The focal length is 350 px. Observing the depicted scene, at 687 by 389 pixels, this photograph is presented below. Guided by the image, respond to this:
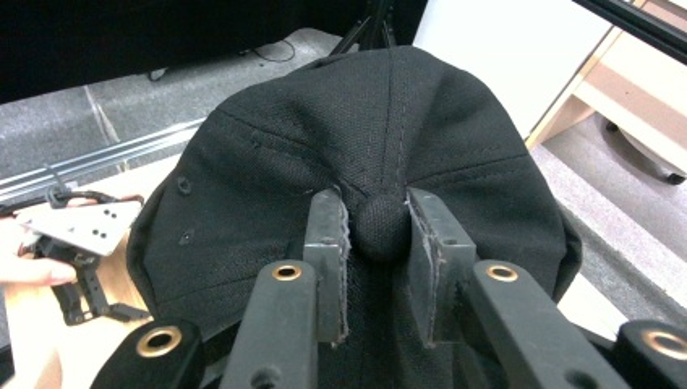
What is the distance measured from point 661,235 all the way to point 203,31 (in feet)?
6.62

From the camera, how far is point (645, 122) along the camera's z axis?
1.15 meters

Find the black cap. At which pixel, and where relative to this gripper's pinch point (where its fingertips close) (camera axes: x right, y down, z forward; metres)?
(365, 132), offset (-0.002, -0.025, -0.006)

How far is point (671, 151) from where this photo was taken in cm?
113.3

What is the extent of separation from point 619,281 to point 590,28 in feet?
2.82

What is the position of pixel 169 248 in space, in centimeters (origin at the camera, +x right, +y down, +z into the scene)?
(-6.7, 2.1, 13.6)

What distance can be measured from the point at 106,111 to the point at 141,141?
0.749 feet

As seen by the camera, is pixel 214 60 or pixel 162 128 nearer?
pixel 162 128

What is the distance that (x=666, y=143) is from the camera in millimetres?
1133

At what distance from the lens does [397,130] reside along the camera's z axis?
0.11 m

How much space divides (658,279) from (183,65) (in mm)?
2072

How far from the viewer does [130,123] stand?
4.438ft

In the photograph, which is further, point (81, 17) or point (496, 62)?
point (496, 62)

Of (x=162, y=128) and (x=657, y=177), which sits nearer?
(x=162, y=128)

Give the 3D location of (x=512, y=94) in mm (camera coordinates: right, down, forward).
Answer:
(689, -403, 1422)

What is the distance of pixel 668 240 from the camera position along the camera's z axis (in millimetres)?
1348

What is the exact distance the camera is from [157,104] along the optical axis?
1433mm

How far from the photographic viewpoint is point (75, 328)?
0.37 m
